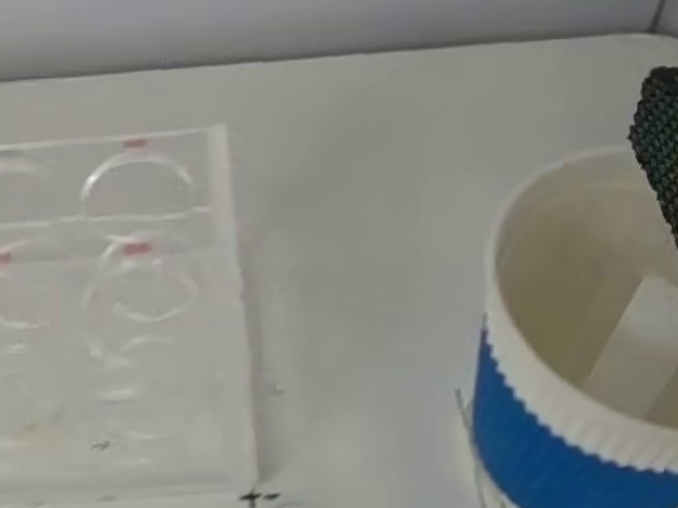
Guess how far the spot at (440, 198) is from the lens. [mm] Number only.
367
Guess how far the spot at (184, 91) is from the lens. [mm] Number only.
390
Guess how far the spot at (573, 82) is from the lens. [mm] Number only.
405
